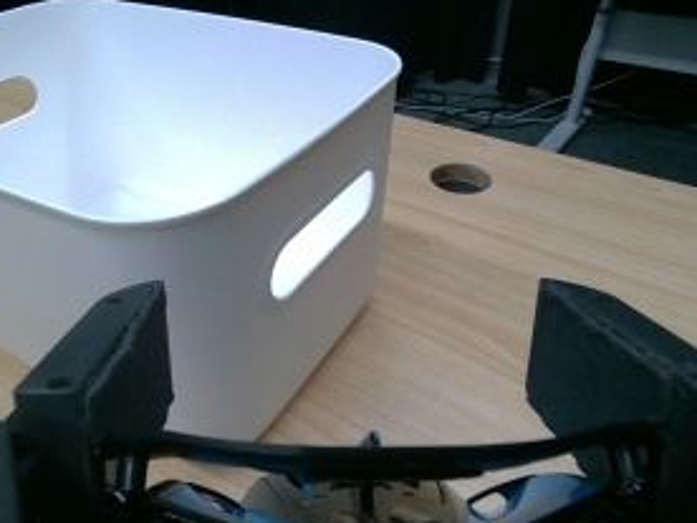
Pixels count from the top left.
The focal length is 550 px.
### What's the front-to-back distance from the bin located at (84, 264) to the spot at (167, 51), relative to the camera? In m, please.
0.168

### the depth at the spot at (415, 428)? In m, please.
0.274

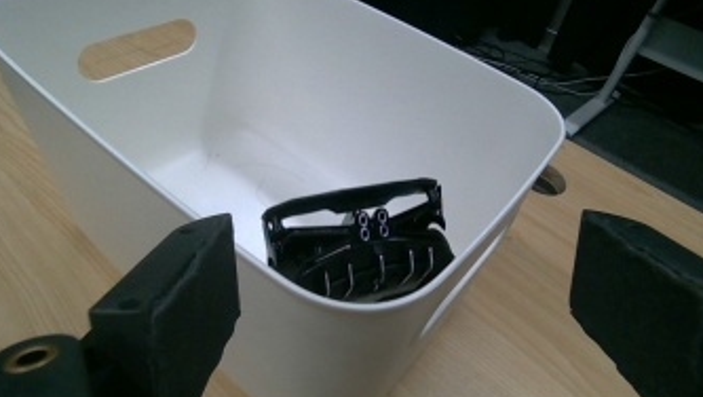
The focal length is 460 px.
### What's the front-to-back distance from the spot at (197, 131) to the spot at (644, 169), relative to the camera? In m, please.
1.189

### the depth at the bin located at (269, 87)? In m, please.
0.370

